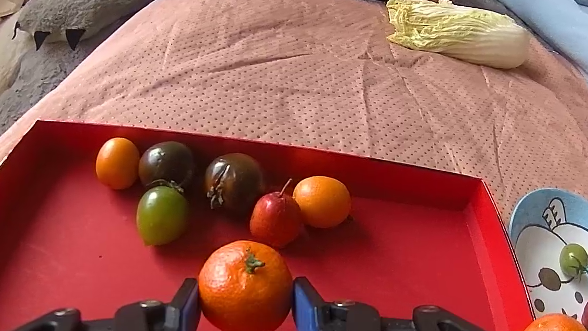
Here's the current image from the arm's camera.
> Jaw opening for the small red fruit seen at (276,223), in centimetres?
The small red fruit seen at (276,223): about 3.1 centimetres.
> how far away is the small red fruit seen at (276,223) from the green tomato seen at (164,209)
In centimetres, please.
Around 6.3 centimetres.
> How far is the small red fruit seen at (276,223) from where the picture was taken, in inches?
Looks like 8.4 inches.
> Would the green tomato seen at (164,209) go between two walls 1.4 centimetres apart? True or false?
False.
